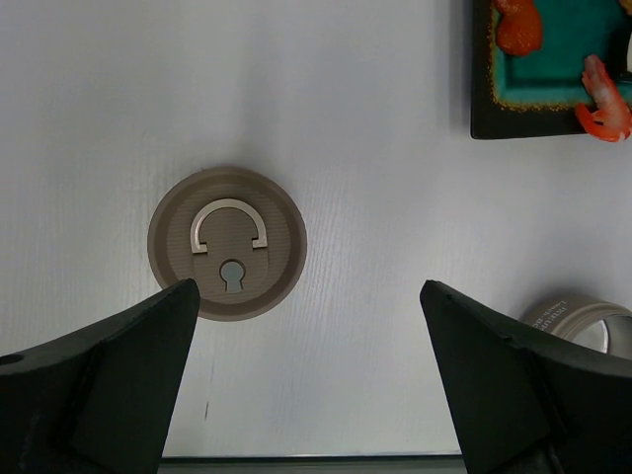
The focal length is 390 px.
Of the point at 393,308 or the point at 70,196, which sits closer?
the point at 70,196

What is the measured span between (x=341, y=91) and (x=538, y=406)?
0.27 metres

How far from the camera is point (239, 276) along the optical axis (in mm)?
286

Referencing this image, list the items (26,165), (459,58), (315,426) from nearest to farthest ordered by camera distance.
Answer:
(26,165) < (459,58) < (315,426)

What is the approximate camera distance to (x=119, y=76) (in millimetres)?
266

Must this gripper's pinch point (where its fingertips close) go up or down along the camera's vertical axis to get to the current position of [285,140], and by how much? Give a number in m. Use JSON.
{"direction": "up", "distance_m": 0.096}

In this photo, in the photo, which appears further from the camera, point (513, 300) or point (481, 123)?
point (513, 300)

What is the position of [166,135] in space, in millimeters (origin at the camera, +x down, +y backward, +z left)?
(-76, -277, 109)

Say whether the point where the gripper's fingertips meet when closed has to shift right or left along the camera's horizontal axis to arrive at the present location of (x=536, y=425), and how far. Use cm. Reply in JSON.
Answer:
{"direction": "right", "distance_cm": 4.5}

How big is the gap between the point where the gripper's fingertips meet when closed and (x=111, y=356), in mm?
79

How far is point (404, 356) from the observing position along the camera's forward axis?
1.128ft

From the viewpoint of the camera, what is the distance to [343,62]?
0.29 metres

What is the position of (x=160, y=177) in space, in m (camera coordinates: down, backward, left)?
(-0.046, -0.281, 0.115)

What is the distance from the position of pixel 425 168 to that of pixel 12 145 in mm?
304

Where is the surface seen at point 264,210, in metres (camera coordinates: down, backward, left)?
(-0.022, -0.288, 0.040)

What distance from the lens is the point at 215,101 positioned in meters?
0.28

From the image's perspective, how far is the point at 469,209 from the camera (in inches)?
13.12

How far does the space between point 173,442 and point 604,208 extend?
1.443 ft

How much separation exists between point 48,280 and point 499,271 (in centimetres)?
36.8

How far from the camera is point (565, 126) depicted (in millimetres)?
312

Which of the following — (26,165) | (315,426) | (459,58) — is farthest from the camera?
(315,426)

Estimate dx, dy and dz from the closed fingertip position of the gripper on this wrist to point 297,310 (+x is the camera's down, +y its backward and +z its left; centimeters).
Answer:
(3.8, -16.8, 1.4)

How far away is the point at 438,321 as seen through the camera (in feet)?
0.43

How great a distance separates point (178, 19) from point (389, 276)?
25.2 cm

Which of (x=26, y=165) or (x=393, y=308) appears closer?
(x=26, y=165)

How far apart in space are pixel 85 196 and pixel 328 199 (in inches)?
7.02

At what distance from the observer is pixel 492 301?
0.35m
